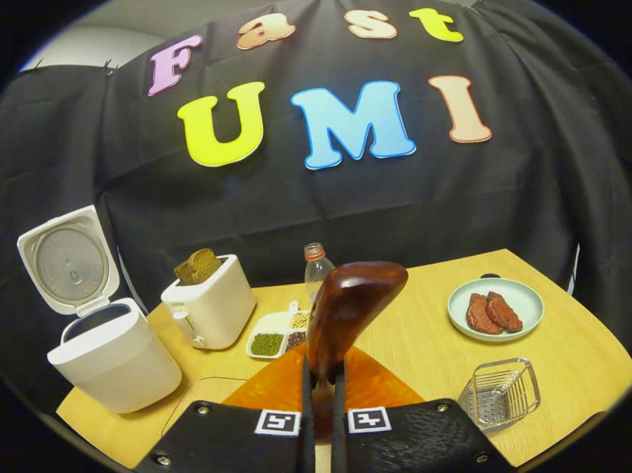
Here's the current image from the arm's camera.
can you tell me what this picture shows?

a gripper holds a glossy dark brown object over a wooden table with kitchen appliances and food on it, in front of a black cloth with colorful letters.

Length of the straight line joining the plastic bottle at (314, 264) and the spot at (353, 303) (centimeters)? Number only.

30.2

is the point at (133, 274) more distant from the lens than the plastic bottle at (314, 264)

Yep.

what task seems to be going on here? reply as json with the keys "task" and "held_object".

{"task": "handling an object over a table set with food and kitchen items", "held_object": "glossy dark brown item, possibly a wooden utensil"}

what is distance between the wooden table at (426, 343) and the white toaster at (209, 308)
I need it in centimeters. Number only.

41.4

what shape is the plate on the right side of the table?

it's round.

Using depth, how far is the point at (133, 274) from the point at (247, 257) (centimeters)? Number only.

56.7

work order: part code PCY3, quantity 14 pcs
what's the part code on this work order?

it's PCY3

